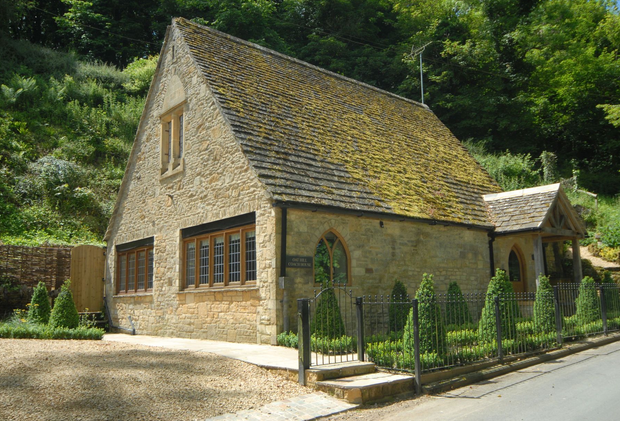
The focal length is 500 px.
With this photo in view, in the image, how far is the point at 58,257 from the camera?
702 inches

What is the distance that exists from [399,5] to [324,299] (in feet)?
114

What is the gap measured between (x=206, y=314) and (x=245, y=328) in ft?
5.84

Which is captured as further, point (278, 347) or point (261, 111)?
point (261, 111)

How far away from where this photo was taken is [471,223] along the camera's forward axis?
1599 centimetres

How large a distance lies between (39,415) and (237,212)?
7173 millimetres

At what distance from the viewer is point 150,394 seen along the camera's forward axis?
7.09 m

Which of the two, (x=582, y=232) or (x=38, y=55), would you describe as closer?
(x=582, y=232)

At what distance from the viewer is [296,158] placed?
13.1 meters

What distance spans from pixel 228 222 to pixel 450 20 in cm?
3128

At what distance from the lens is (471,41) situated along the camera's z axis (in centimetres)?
3609

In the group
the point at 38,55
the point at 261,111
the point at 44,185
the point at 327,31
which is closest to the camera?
the point at 261,111

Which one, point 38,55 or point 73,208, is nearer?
point 73,208

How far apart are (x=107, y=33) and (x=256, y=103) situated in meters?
28.9

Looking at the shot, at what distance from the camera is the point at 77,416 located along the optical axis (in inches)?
242

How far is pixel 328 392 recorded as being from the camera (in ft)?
25.2

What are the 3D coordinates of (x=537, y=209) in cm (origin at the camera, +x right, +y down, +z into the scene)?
(740, -4, 1624)

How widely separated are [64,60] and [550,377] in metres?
34.3

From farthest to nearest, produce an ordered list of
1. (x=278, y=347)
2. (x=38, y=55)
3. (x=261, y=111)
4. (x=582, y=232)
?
(x=38, y=55) > (x=582, y=232) > (x=261, y=111) > (x=278, y=347)

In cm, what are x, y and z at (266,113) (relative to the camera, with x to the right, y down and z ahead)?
(-122, -272, 1423)

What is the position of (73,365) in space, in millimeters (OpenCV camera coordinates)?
(-3880, 2550, 8329)

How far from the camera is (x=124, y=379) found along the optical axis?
769 centimetres

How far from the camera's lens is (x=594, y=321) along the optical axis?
1429 centimetres
